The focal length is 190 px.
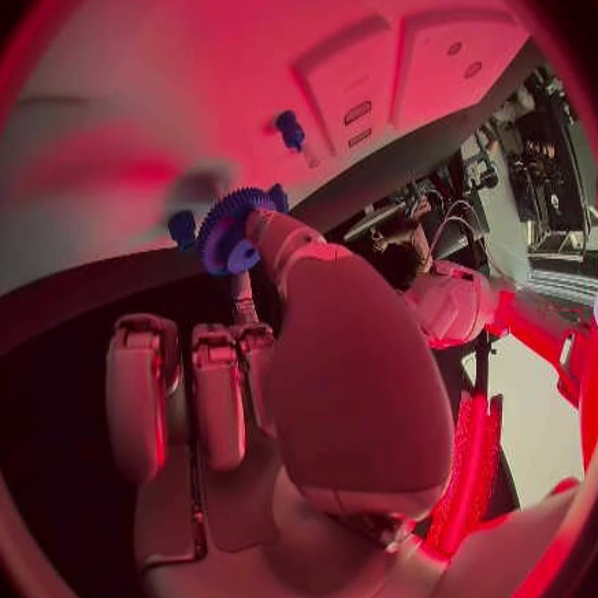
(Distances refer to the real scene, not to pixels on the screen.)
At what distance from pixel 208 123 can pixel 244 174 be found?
6.1 centimetres

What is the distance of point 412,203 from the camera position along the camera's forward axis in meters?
1.101

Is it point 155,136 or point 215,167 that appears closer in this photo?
point 155,136

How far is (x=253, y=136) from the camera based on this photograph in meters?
0.101

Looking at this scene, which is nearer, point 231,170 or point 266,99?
point 266,99

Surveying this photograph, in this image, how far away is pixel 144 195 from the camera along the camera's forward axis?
0.274ft

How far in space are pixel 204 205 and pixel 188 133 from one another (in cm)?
7.2

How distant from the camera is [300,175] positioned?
0.612 ft

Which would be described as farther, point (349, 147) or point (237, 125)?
point (349, 147)

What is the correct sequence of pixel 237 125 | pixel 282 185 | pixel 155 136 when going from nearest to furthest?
pixel 155 136
pixel 237 125
pixel 282 185

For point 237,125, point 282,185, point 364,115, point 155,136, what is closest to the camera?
point 155,136

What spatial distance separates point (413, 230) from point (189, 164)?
67.94 inches

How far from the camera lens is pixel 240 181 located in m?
0.139

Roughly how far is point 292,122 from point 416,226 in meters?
1.677

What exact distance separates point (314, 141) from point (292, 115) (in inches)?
1.68

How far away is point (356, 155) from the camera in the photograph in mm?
191

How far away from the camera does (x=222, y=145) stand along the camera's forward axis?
9.4 cm

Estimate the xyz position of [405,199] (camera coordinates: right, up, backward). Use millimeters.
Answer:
(795, 596, -1178)

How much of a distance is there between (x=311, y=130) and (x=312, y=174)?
74 mm

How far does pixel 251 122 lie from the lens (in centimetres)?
8.9

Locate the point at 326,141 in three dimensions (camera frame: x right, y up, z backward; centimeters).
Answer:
(2.5, 11.3, -14.3)

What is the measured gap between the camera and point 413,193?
106.2 centimetres

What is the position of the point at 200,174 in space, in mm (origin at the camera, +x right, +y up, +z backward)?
(-66, 69, -105)
